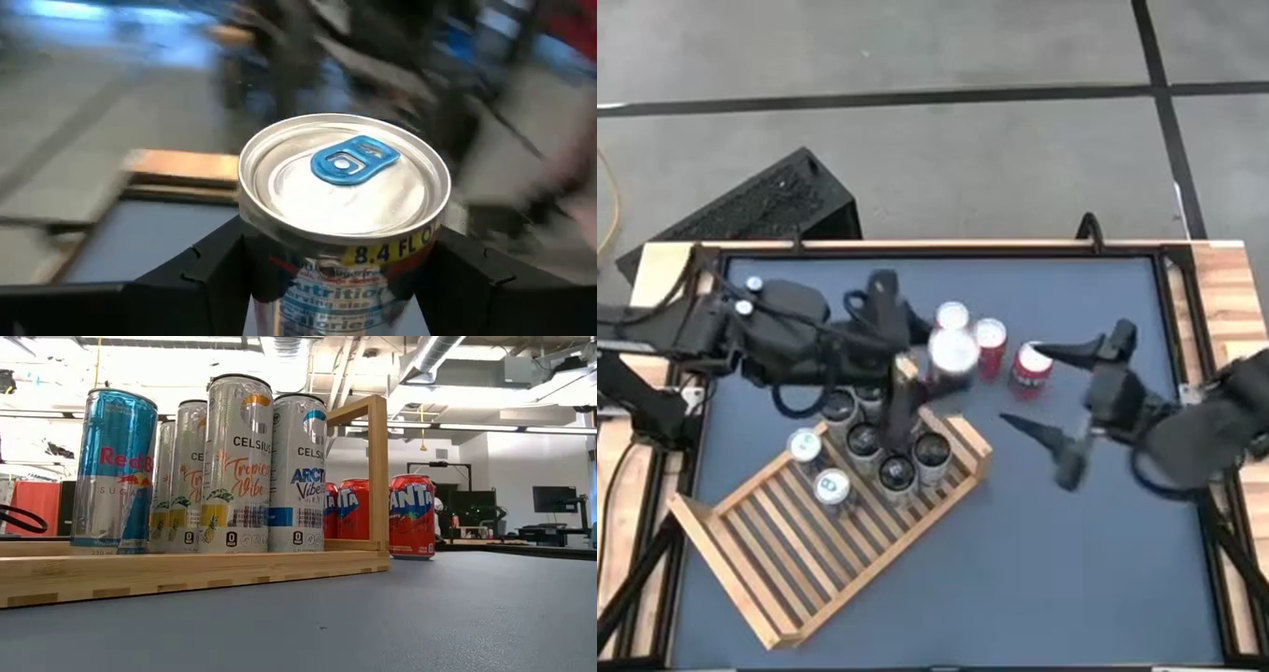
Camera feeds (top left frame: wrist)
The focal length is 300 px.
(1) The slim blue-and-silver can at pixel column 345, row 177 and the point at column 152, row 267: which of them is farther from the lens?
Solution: The point at column 152, row 267 is the more distant one.
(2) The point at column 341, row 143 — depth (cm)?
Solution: Somewhere near 10.2 centimetres.
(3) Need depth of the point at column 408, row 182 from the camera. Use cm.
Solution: It's about 8.9 centimetres away.
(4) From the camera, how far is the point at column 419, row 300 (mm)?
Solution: That's 86 millimetres.
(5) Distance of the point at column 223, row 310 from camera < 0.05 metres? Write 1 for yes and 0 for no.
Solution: 0
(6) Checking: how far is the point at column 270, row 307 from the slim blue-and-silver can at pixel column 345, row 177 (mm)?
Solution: I get 45 millimetres.
